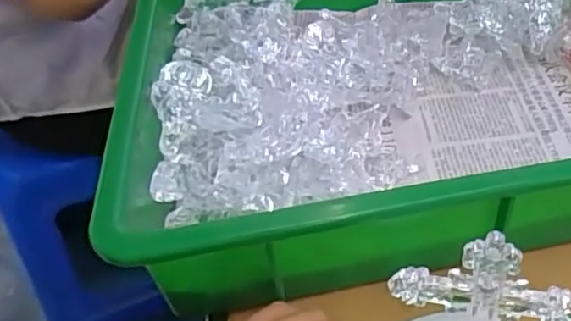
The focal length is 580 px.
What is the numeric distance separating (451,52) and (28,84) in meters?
0.521

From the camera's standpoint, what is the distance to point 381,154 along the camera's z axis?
0.419 meters

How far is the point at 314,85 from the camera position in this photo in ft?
1.429

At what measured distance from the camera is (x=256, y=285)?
1.165ft

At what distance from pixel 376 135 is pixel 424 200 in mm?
155

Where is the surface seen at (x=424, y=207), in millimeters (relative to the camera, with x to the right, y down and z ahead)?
(74, 25, 301)

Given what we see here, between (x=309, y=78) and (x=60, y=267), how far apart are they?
2.221ft

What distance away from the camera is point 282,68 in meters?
0.439

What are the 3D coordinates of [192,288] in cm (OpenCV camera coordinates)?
(-4.5, 6.7, 34.9)

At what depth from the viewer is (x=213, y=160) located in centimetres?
38.4

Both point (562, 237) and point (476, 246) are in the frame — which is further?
point (562, 237)

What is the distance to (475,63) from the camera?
464mm

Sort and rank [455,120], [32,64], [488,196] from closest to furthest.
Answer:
[488,196], [455,120], [32,64]

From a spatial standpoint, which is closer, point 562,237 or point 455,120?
point 562,237

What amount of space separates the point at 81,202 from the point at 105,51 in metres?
0.231

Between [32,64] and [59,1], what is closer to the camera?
[59,1]

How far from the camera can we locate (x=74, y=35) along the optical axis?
77.3cm

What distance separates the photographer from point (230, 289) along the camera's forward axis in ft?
1.167

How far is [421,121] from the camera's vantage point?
17.99 inches

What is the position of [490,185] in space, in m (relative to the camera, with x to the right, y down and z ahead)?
(0.109, 0.014, 0.296)

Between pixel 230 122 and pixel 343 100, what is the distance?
97 mm

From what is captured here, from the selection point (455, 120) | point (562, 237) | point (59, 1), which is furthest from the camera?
point (59, 1)

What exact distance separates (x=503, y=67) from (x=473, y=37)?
0.126ft
